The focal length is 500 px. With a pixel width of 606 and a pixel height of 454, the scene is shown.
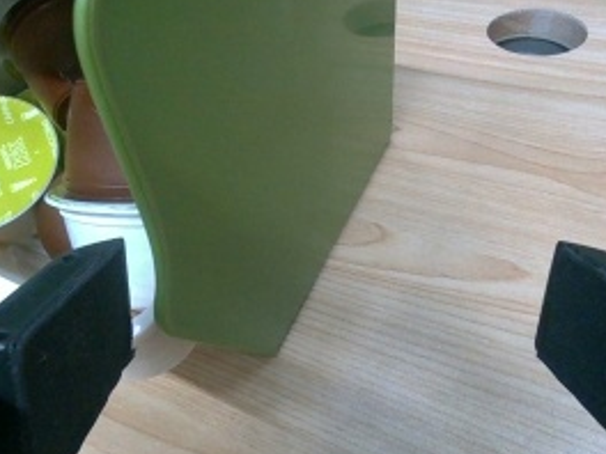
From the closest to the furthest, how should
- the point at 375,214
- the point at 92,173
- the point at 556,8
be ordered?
the point at 92,173, the point at 375,214, the point at 556,8

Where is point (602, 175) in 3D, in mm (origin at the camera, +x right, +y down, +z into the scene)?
(119, -20, 204)

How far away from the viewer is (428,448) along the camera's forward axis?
0.464 ft

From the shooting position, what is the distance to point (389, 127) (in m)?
0.223

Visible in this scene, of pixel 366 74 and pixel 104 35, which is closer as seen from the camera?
pixel 104 35

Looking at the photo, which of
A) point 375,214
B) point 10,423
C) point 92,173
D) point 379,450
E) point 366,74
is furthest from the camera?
point 375,214

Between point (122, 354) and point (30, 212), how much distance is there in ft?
0.318

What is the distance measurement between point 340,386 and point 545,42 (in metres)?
0.245

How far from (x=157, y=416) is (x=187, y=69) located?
11.4 centimetres

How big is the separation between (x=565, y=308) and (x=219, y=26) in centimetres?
7.9

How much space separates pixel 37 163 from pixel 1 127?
2.0 centimetres

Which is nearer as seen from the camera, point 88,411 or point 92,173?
point 88,411

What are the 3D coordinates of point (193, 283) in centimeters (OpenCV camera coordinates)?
(-2.4, 1.2, 10.6)

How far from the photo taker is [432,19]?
0.299 metres

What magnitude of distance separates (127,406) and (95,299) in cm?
10.0

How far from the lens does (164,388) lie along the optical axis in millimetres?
162

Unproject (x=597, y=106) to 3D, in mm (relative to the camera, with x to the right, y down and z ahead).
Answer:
(133, -54, 231)

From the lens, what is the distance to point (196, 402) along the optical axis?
0.157 m

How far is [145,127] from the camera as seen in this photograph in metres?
0.081

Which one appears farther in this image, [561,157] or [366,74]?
[561,157]

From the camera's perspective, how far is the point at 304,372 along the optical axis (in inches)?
6.32

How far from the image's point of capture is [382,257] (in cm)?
18.8

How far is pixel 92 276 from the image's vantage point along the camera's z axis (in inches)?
2.93
